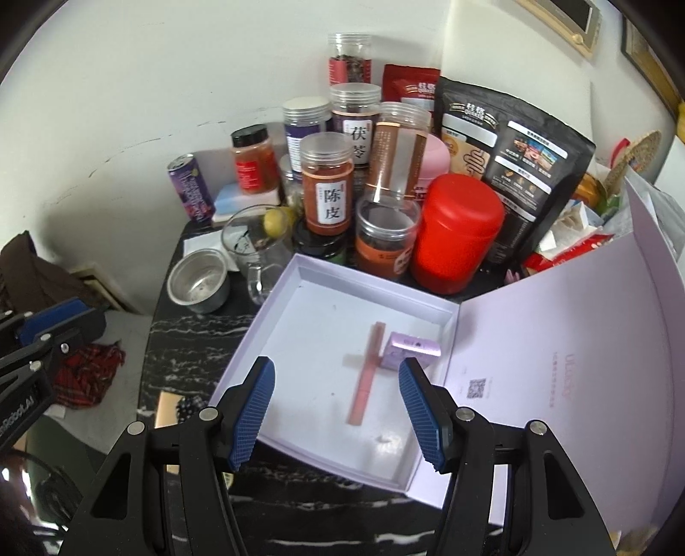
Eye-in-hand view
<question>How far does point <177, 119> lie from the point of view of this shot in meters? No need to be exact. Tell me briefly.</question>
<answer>That's 0.31 meters.</answer>
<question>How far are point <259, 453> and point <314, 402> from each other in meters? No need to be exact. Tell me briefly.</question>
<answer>Estimated: 0.09 meters.</answer>
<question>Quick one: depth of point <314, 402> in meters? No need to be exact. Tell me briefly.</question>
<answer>Maybe 0.29 meters.</answer>
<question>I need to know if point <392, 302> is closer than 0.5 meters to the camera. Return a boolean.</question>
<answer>true</answer>
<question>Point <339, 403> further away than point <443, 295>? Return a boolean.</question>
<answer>false</answer>
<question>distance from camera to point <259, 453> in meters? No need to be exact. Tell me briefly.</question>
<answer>Maybe 0.26 meters.</answer>
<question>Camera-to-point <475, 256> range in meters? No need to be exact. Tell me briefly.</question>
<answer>Maybe 0.29 meters.</answer>
